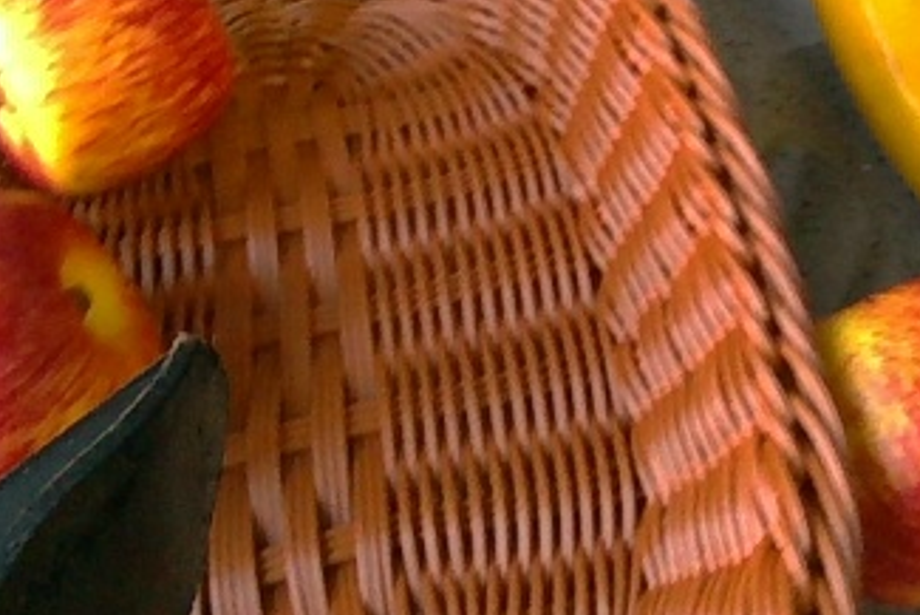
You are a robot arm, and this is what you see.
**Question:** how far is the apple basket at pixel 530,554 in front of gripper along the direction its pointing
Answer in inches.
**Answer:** Roughly 4.0 in.

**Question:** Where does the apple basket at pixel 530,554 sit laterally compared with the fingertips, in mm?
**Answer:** Approximately 18 mm left.

